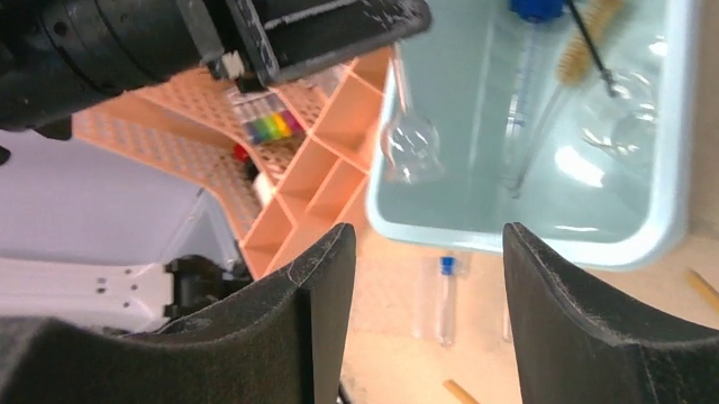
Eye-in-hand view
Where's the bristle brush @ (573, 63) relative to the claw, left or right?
right
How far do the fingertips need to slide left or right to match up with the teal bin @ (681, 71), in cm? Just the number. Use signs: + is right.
+12.6
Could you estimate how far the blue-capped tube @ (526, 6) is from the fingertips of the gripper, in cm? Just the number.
34.7
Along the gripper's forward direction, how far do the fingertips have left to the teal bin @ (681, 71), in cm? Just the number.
11.3
